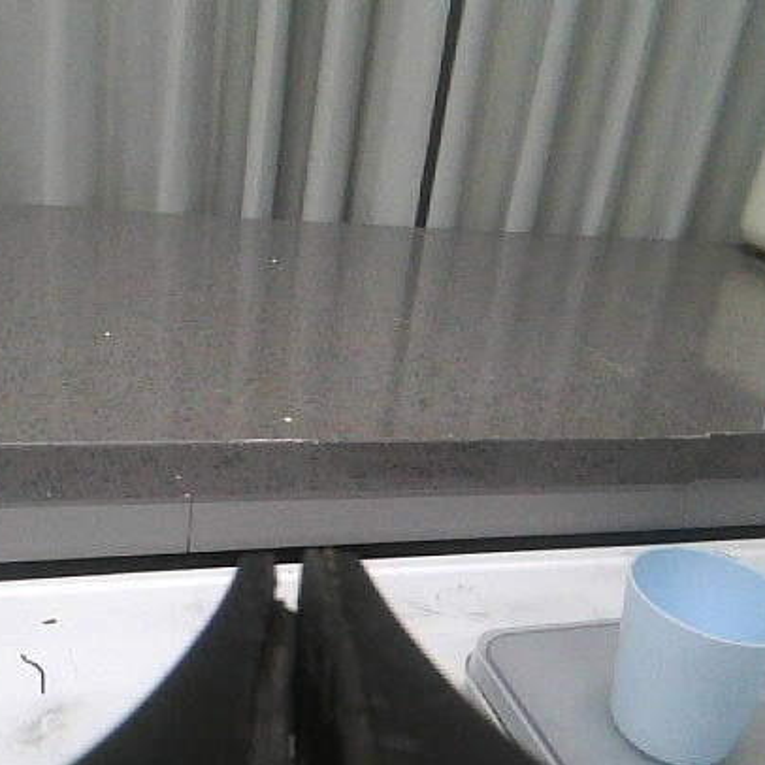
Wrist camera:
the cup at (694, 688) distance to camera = 41.4cm.
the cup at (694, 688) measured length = 10.0cm.
